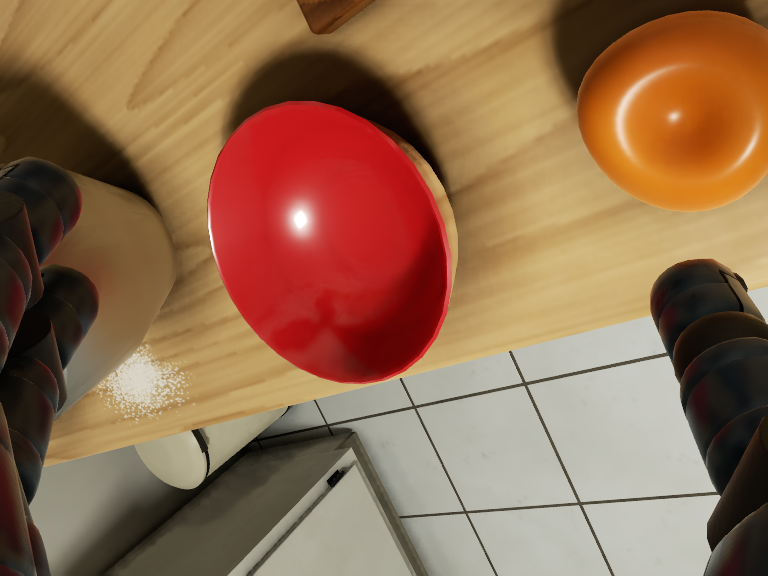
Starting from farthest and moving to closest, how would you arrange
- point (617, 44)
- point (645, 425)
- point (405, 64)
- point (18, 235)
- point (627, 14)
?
1. point (645, 425)
2. point (405, 64)
3. point (627, 14)
4. point (617, 44)
5. point (18, 235)

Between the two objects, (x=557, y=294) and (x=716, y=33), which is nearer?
(x=716, y=33)

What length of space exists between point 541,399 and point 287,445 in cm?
82.6

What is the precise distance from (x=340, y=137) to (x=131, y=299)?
0.576 feet

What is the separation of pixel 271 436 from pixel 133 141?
1541 millimetres

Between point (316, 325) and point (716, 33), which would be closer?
point (716, 33)

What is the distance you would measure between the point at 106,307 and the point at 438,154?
0.22 m

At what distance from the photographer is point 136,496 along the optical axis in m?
1.65

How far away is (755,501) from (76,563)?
174.2 centimetres

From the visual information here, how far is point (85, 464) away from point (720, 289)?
1.73 m

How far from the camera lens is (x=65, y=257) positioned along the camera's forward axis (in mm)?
351

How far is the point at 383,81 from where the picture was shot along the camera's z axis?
329 millimetres

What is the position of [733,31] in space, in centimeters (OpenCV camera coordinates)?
(11.4, -8.4, 20.1)

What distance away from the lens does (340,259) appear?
0.38 m

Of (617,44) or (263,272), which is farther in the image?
(263,272)

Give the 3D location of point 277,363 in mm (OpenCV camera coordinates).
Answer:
(-78, 55, 450)

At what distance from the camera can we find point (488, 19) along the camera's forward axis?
0.954 ft

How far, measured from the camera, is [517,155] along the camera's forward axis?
30.7 centimetres

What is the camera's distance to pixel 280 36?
351mm

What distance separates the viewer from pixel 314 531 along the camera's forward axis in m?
1.39

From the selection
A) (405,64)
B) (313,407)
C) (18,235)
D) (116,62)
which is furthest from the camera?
(313,407)

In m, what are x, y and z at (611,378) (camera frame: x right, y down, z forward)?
(0.461, 0.183, 1.253)

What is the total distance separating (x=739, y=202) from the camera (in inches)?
10.47
